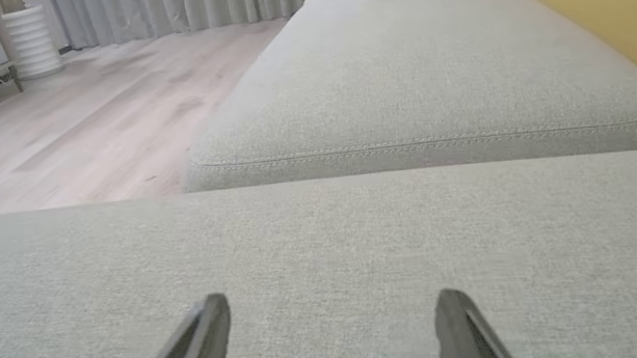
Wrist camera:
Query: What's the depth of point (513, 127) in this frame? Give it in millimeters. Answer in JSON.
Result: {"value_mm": 512}
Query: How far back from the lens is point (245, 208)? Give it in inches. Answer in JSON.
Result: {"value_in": 13.9}
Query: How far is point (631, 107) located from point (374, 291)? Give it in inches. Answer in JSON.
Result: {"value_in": 16.1}
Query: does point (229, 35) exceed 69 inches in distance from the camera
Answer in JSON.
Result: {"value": true}
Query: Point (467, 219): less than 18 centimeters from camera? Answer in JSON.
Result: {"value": false}
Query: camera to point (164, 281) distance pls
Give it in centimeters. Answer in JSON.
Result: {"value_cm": 26.9}
